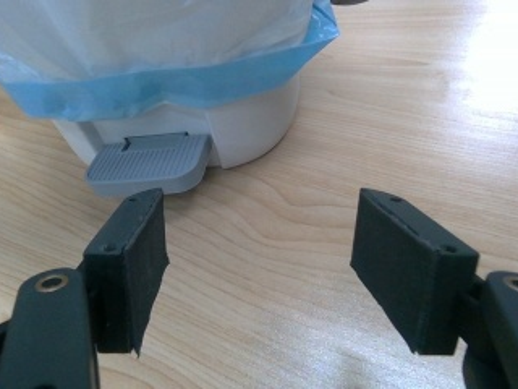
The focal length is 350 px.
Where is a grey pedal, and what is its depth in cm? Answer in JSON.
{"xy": [154, 161], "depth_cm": 19.0}
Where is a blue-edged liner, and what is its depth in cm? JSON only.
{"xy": [117, 96], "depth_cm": 16.7}
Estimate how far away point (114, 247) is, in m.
0.07
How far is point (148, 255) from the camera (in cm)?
8.6
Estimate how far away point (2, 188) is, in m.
0.25
